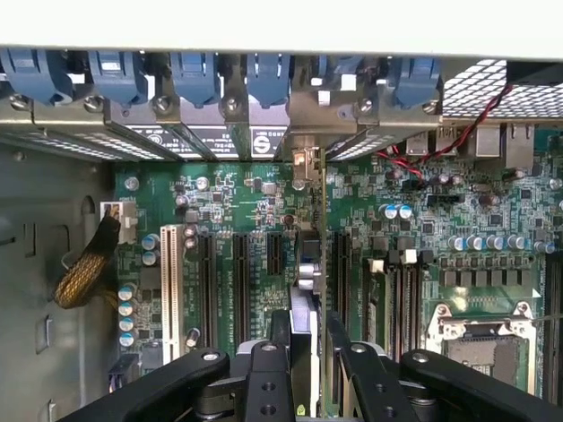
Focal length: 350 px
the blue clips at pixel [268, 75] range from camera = 3.7 in.
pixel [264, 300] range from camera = 8.6 in.
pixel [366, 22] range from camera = 2.6 in.
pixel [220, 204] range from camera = 8.4 in.
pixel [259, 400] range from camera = 3.2 in.
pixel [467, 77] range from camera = 5.0 in.
